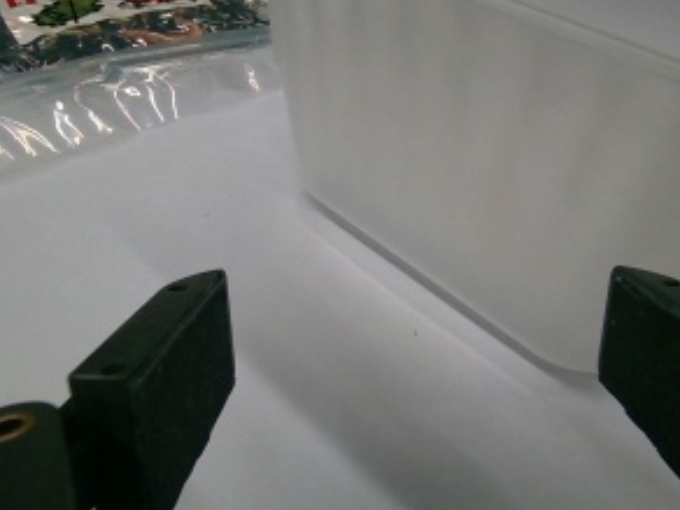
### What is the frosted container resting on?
a white surface

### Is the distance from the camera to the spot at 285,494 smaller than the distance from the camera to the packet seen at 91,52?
Yes.

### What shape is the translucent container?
boxy with rounded corners

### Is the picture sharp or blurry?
blurry

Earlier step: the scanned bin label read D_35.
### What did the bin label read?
D_35

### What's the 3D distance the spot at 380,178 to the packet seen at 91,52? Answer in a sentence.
Going straight from the spot at 380,178 to the packet seen at 91,52 covers 0.181 metres.

